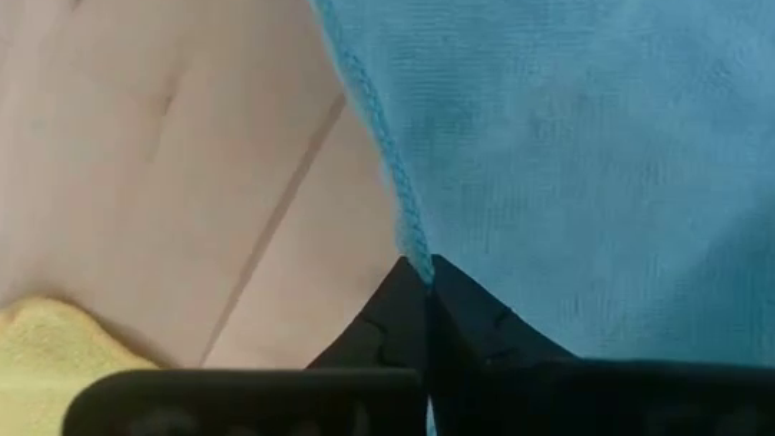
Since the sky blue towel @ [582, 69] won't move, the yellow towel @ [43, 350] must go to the right in the image to meet it.
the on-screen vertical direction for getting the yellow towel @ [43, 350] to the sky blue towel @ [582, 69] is up
